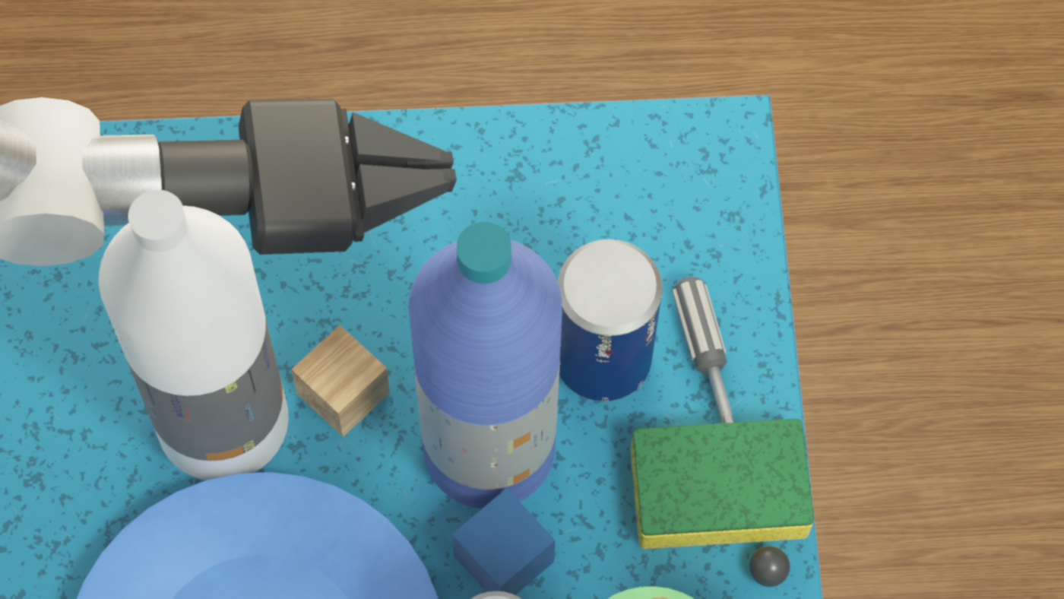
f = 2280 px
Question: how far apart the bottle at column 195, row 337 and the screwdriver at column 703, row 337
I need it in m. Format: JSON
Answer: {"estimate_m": 0.4}

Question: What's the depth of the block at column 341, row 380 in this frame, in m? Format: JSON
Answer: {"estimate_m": 1.5}

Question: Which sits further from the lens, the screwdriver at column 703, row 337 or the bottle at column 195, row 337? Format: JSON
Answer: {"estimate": "screwdriver"}

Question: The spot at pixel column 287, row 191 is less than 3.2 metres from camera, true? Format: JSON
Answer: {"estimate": true}

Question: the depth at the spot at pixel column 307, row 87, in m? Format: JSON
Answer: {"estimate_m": 2.6}

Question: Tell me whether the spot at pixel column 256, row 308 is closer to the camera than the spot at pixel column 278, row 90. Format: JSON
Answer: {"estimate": true}

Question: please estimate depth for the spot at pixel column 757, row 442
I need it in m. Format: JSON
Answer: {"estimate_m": 1.5}

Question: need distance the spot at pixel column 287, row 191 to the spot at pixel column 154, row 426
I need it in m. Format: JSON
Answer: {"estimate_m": 0.2}

